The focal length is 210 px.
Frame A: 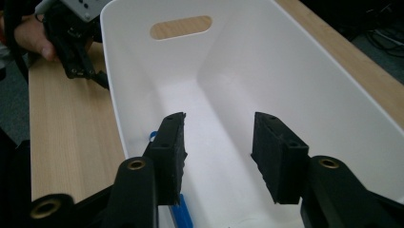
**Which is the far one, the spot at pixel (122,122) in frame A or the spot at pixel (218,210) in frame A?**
the spot at pixel (218,210) in frame A

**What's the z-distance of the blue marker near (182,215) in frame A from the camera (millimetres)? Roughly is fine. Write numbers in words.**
two hundred twenty-seven millimetres

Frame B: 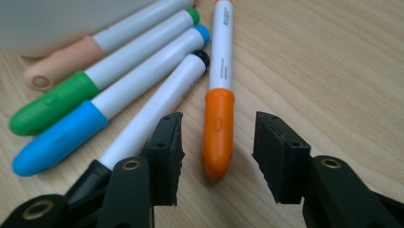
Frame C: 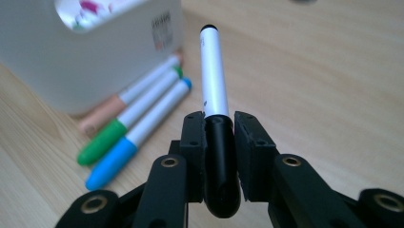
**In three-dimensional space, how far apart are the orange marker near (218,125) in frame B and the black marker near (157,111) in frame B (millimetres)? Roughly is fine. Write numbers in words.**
thirty-four millimetres

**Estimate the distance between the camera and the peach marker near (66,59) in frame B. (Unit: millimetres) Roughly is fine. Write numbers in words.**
one hundred twenty-four millimetres

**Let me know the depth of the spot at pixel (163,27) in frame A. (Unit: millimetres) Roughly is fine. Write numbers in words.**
four hundred twenty-one millimetres

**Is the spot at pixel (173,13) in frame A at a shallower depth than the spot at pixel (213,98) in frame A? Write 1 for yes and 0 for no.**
1

